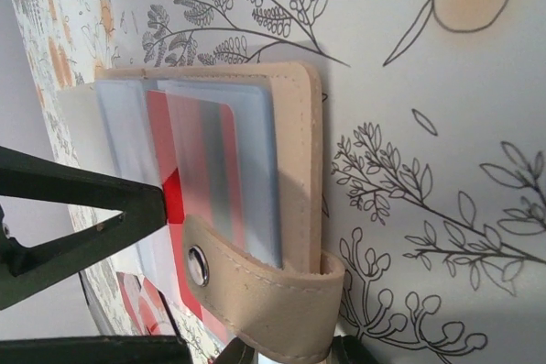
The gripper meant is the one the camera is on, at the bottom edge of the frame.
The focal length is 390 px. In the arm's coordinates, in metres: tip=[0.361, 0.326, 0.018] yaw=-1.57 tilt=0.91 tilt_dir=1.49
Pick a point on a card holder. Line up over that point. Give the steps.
Card holder: pixel (289, 78)
Where the gripper would land: (315, 348)
Offset right in the picture ~ -0.009 m
Offset up in the picture ~ 0.063 m
Picture right, in the arm's axes = (cos(yaw), sin(yaw)) = (cos(-1.57), sin(-1.57)) = (0.001, -1.000)
Picture up, in the arm's axes = (-sin(yaw), cos(yaw)) = (1.000, 0.001)
Move = offset right * picture right + offset up * picture up = -0.009 * (0.001, -1.000) + 0.063 * (1.000, 0.001) = (0.063, 0.009) m
New position = tip + move = (0.361, 0.326) + (0.063, 0.009) = (0.424, 0.335) m
Distance to move = sqrt(0.063**2 + 0.009**2) = 0.064 m
Already lined up (within 0.02 m)? 0.064 >= 0.02, so no
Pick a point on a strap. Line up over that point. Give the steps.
Strap: pixel (275, 304)
Where the gripper would land: (315, 348)
Offset right in the picture ~ 0.004 m
Offset up in the picture ~ 0.022 m
Picture right, in the arm's axes = (cos(yaw), sin(yaw)) = (cos(-1.57), sin(-1.57)) = (0.001, -1.000)
Picture up, in the arm's axes = (-sin(yaw), cos(yaw)) = (1.000, 0.001)
Move = offset right * picture right + offset up * picture up = 0.004 * (0.001, -1.000) + 0.022 * (1.000, 0.001) = (0.022, -0.004) m
New position = tip + move = (0.361, 0.326) + (0.022, -0.004) = (0.383, 0.322) m
Distance to move = sqrt(0.022**2 + (-0.004)**2) = 0.022 m
Already lined up (within 0.02 m)? 0.022 >= 0.02, so no
